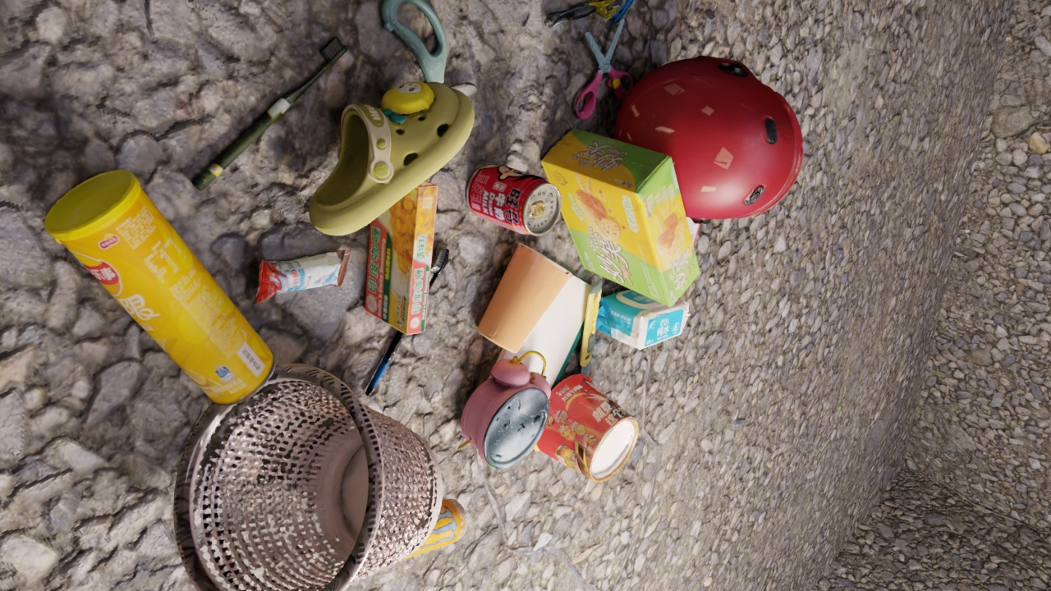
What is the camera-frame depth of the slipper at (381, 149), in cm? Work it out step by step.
Edge pixels: (309, 218), (469, 96)
Physical size parallel to the image plane ≈ 18.3 cm
Size in pixels = √((469 − 309)² + (218 − 96)²) = 201 px
Focal length ≈ 750 px
Distance from the camera = focal length × physical size / size in pixels = 750 × 18.3 / 201 = 68.3 cm
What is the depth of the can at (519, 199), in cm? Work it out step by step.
Edge pixels: (467, 184), (560, 215)
Physical size parallel to the image plane ≈ 11.1 cm
Size in pixels = √((560 − 467)² + (215 − 184)²) = 98 px
Distance from the camera = focal length × physical size / size in pixels = 750 × 11.1 / 98 = 84.9 cm
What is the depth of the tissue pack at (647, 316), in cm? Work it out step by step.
Edge pixels: (598, 311), (683, 328)
Physical size parallel to the image plane ≈ 13.2 cm
Size in pixels = √((683 − 598)² + (328 − 311)²) = 87 px
Distance from the camera = focal length × physical size / size in pixels = 750 × 13.2 / 87 = 113.8 cm
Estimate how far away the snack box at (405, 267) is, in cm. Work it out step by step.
Edge pixels: (420, 184), (409, 334)
Physical size parallel to the image plane ≈ 15.4 cm
Size in pixels = √((420 − 409)² + (334 − 184)²) = 150 px
Distance from the camera = focal length × physical size / size in pixels = 750 × 15.4 / 150 = 77.0 cm
